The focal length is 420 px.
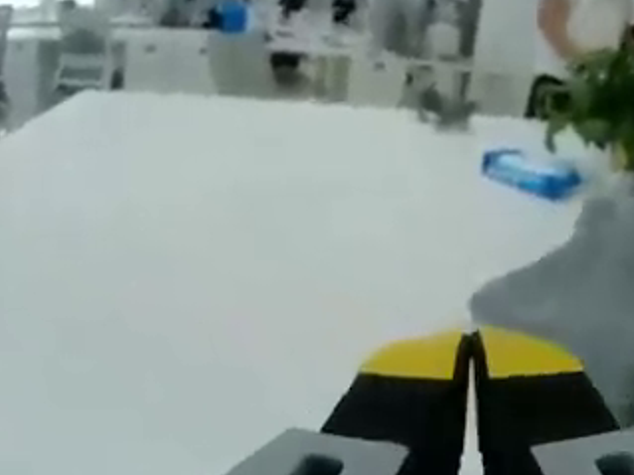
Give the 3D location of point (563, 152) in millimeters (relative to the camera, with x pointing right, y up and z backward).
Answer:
(607, 203, -904)

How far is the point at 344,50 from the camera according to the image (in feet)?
9.225

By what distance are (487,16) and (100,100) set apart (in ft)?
12.586

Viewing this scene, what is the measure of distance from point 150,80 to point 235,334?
8.600 ft

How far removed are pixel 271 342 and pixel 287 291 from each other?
71 mm

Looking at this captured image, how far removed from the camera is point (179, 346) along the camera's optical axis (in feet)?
1.051

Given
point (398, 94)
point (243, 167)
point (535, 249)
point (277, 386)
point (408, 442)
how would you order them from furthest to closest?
1. point (398, 94)
2. point (243, 167)
3. point (535, 249)
4. point (277, 386)
5. point (408, 442)

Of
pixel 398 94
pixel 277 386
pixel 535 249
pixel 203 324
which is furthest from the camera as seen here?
pixel 398 94

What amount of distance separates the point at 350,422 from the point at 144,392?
252mm

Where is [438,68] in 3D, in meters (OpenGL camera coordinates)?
(0.938, 1.353, -3.091)

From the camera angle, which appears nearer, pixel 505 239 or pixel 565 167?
pixel 505 239

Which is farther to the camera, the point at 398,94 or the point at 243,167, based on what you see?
the point at 398,94

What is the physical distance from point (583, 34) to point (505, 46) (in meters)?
2.330

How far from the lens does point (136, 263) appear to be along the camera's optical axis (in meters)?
0.410

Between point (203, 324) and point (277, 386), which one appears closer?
point (277, 386)

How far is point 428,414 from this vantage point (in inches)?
3.06

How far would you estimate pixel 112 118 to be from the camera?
0.844 m

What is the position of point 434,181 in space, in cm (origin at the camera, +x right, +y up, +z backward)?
(19.3, 9.1, -67.3)

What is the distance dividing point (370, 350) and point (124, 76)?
280.4 centimetres

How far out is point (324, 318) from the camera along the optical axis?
1.196ft

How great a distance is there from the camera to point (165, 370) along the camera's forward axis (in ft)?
0.971

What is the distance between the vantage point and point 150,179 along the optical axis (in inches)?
23.24

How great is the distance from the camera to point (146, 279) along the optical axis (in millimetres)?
390
